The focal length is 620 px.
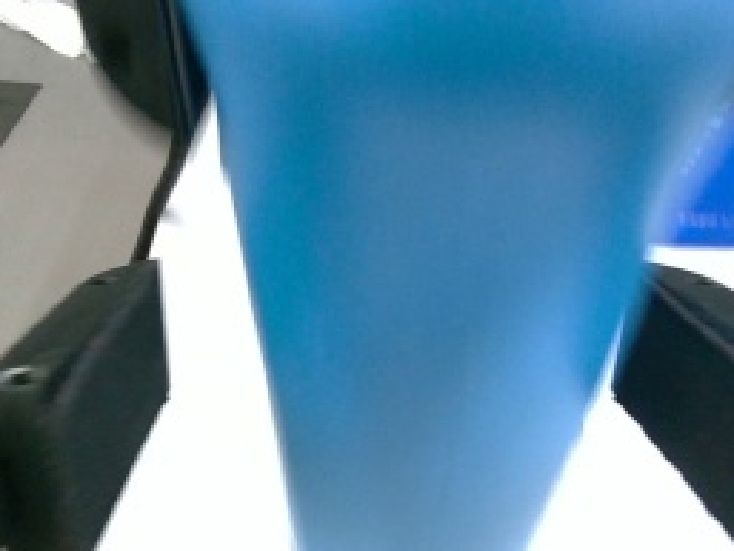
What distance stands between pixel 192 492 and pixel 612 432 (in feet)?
0.69

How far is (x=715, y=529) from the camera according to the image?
296mm

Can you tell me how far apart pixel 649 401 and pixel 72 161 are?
1.54m

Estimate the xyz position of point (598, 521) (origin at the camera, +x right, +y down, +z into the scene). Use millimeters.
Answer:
(106, 113, 292)

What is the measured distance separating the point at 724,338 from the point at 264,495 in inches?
9.57

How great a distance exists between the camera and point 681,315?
0.08 metres

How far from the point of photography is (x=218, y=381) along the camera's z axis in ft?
1.05

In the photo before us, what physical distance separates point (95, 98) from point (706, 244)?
1566mm

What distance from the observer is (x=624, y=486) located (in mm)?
305

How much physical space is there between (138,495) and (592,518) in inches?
8.19

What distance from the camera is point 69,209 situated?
51.57 inches

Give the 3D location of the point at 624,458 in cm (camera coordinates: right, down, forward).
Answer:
(12.7, 9.0, 31.5)

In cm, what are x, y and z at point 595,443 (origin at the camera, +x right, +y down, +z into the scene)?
(11.4, 8.4, 31.9)

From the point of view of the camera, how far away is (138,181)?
4.573ft

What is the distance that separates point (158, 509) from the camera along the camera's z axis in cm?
27.4

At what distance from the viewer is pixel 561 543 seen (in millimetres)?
284

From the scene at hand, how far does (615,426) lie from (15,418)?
317mm

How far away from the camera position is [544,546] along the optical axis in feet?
0.93
